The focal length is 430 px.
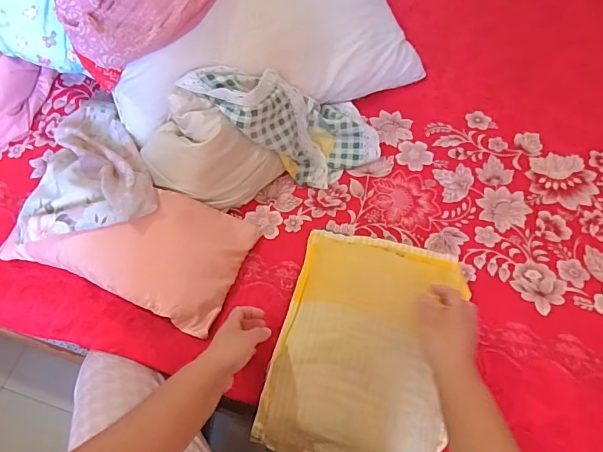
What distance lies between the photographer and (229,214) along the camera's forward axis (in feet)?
2.521

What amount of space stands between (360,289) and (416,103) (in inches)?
18.29

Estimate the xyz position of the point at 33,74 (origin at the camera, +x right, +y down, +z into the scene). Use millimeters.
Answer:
(-563, -318, 835)

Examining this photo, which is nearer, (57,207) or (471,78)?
(57,207)

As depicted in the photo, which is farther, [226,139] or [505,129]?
[505,129]

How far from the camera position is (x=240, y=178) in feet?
2.457

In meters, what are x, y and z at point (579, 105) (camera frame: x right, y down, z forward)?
(0.557, -0.245, 0.904)

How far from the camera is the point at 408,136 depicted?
0.872m

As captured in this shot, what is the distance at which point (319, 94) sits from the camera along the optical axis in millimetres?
843

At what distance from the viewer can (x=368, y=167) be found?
2.736 feet

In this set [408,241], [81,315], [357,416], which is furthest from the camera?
[408,241]

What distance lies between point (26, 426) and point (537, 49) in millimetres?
1551

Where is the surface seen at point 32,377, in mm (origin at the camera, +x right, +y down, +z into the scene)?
(-716, 402, 1091)

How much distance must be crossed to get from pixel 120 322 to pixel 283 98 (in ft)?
1.547

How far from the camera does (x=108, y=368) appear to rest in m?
0.627

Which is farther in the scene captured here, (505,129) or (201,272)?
(505,129)

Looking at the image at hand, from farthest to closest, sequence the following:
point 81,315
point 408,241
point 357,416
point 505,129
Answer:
point 505,129
point 408,241
point 81,315
point 357,416

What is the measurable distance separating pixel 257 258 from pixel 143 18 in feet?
1.443

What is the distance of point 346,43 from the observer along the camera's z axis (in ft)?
2.723

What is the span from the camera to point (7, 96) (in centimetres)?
80.5

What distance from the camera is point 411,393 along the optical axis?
23.22 inches

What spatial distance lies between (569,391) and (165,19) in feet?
2.709

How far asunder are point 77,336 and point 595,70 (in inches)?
44.81
